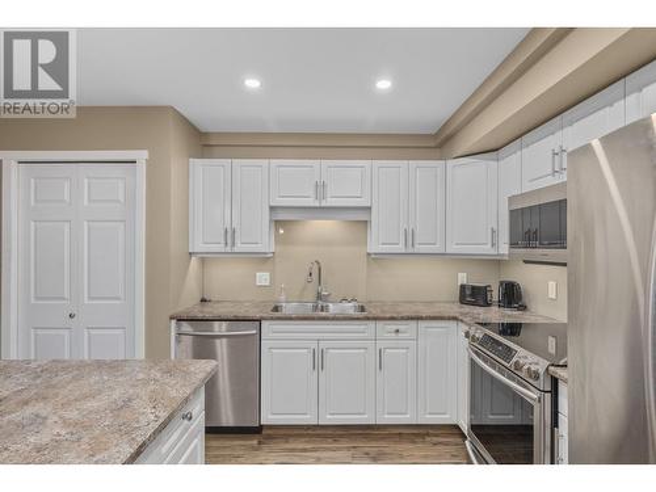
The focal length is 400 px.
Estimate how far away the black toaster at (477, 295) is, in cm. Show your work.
Opposite edges: (459, 294), (492, 295)
Actual span ~ 28.6 cm
Span in pixels = sqrt((492 - 459)**2 + (295 - 294)**2) = 33 px
Distance from the camera = focal length * actual span / span in pixels = 400 * 28.6 / 33 = 346.7 cm
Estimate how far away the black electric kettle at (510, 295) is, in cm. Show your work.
Opposite edges: (511, 280), (511, 308)
Actual span ~ 23.0 cm
Span in pixels = 308 - 280 = 28 px
Distance from the camera = focal length * actual span / span in pixels = 400 * 23.0 / 28 = 328.6 cm
